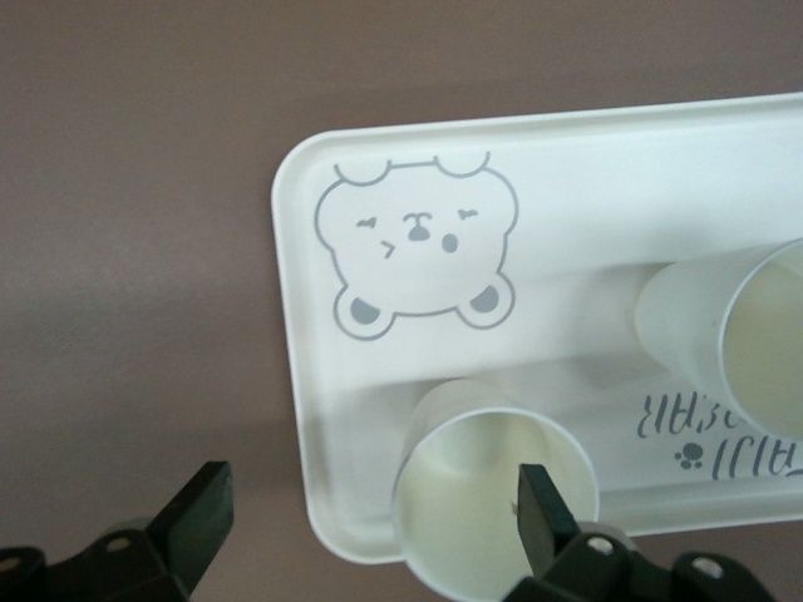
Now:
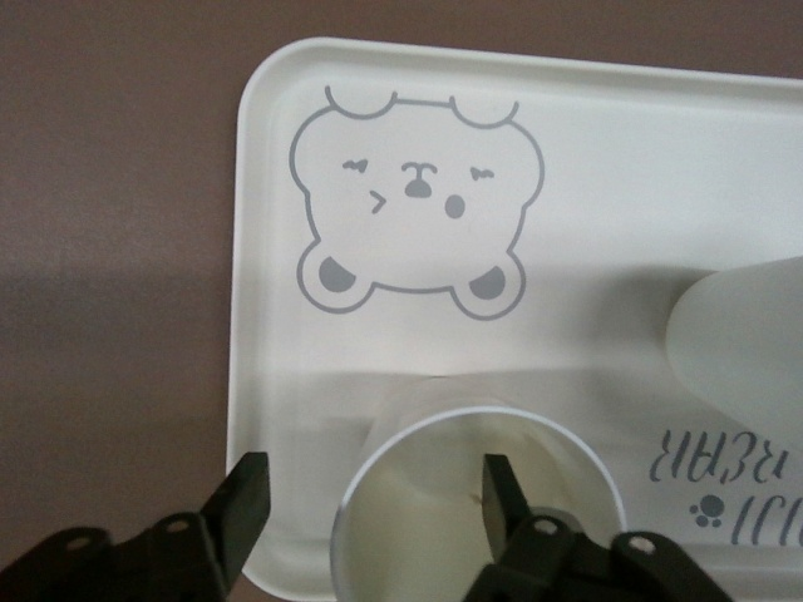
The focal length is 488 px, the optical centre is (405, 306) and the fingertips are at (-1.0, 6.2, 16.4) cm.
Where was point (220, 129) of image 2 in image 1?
[258, 211]
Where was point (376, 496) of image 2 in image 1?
[419, 478]
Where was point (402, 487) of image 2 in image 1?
[439, 470]
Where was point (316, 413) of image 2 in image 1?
[364, 418]
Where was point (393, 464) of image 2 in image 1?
[429, 455]
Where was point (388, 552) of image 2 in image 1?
[434, 518]
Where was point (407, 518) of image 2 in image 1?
[445, 492]
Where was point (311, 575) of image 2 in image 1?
[379, 543]
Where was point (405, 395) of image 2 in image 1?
[431, 398]
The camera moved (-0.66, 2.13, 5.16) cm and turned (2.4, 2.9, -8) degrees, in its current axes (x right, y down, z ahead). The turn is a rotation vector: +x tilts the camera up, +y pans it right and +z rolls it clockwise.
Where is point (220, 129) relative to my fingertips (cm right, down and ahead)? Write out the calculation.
Match in image 1: (258, 211)
Lens distortion: small
Corrected for the turn = (258, 211) rotated by (-2.4, -2.9, 8) degrees = (245, 209)
Disparity in y = 209 − 129 = 80 px
Pixels from centre = 209 − 306 = -97 px
Depth = (focal length × move down − pixels from centre × move ahead) / disparity = (488 × 2.13 − (-97) × 5.16) / 80 = (1039.44 − (-500.52)) / 80 = 1539.96 / 80 = 19.2 cm
Right of the camera = (x − centre x) × depth / focal length = (220 − 405) × 19.2 / 488 = -7.3 cm
Down from the camera = (y − centre y) × depth / focal length = (129 − 306) × 19.2 / 488 = -7.0 cm
From the fingertips = (right, down, depth) − fingertips = (-7.3, -7.0, 19.2) − (-1.0, 6.2, 16.4) = (-6.3, -13.2, 2.8) cm
Between the fingers? no
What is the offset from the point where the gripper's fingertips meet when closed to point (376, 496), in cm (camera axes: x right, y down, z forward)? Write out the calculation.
Match in image 1: (419, 478)
Lens distortion: small
Corrected for the turn = (419, 478) rotated by (-2.4, -2.9, 8) degrees = (368, 500)
Disparity in x = 368 − 376 = -8 px, too small to triangulate
Estimated depth ≈ 17.4 cm
Right of the camera = (x − centre x) × depth / focal length = (376 − 405) × 17.4 / 488 = -1.0 cm
Down from the camera = (y − centre y) × depth / focal length = (496 − 306) × 17.4 / 488 = 6.8 cm
From the fingertips = (right, down, depth) − fingertips = (-1.0, 6.8, 17.4) − (-1.0, 6.2, 16.4) = (0.0, 0.6, 1.0) cm
Between the fingers? maybe
